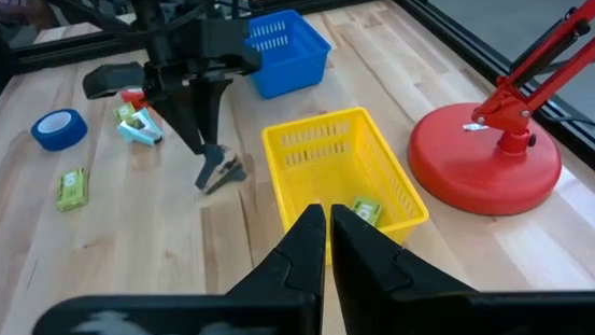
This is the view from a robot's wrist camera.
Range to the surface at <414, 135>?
37.8 centimetres
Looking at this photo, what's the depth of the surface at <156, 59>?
31.1 centimetres
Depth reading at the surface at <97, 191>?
39.7 centimetres
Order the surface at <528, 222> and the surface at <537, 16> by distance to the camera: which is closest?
The surface at <528, 222>
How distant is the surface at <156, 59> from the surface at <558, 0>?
277.5 centimetres
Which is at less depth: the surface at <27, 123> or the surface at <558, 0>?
The surface at <27, 123>
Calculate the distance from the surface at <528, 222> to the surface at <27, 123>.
64.2 centimetres
